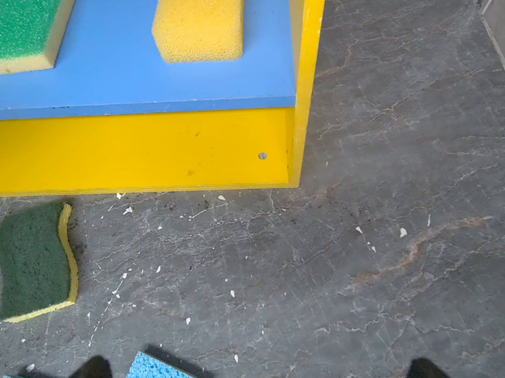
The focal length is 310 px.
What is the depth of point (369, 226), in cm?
34.7
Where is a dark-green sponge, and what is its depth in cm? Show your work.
Location: (38, 265)
Opposite edges: (36, 206), (38, 314)
Span in the image = √((38 − 36)² + (314 − 206)²) = 108 px
True span ≈ 11.1 cm
Depth = focal length × true span / span in the image = 310 × 11.1 / 108 = 31.9 cm
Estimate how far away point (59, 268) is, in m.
0.317
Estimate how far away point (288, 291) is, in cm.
32.2
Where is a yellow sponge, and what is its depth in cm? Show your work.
Location: (198, 21)
Opposite edges: (156, 7), (243, 3)
Span in the image = √((243 − 156)² + (7 − 3)²) = 87 px
True span ≈ 7.2 cm
Depth = focal length × true span / span in the image = 310 × 7.2 / 87 = 25.7 cm
